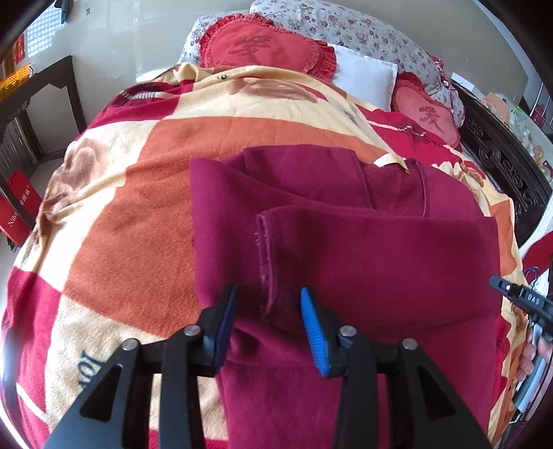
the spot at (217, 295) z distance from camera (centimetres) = 12.1
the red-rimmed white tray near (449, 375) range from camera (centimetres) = Not in this picture
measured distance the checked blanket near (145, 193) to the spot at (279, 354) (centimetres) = 17.8
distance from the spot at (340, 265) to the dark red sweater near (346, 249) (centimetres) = 1.3
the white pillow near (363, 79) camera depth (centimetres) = 49.7
